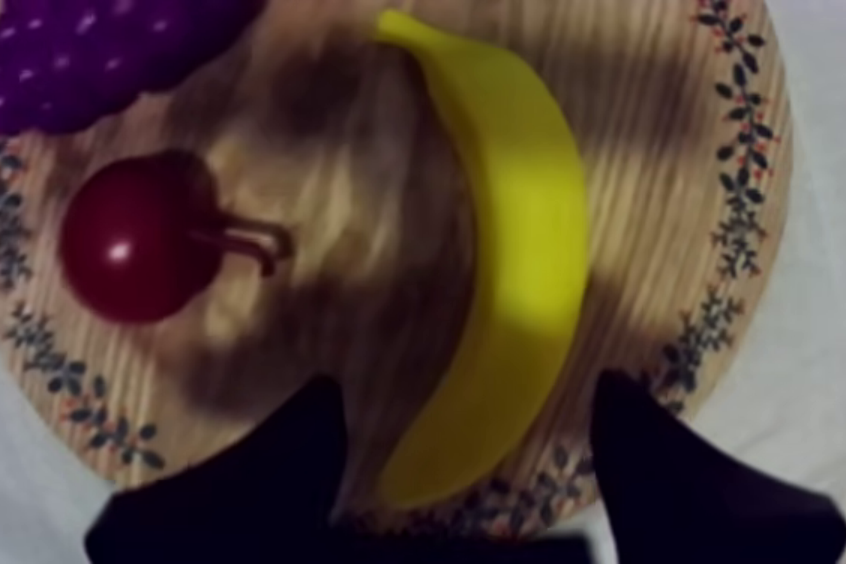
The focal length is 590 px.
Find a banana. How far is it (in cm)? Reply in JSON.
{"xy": [498, 108], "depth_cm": 15.2}
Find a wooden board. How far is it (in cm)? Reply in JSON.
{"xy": [305, 117], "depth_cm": 17.1}
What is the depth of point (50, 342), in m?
0.154
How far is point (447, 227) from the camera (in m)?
0.181
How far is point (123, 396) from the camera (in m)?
0.162
